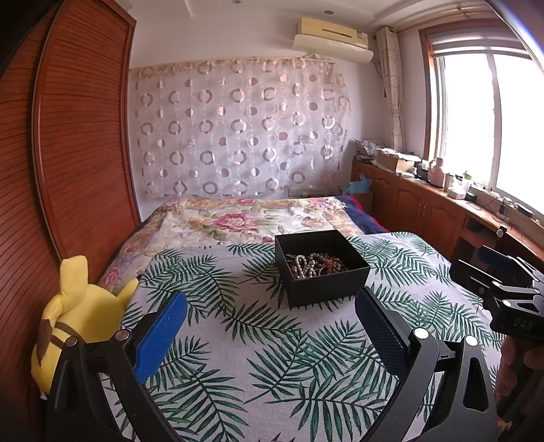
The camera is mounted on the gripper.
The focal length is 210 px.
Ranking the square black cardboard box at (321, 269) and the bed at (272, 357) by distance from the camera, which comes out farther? the square black cardboard box
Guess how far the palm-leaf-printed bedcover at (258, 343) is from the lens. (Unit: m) ~0.242 m
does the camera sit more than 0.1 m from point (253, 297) yes
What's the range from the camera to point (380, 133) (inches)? ~79.9 in
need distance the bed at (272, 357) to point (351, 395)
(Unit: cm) ~10.8 cm
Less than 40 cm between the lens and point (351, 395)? yes
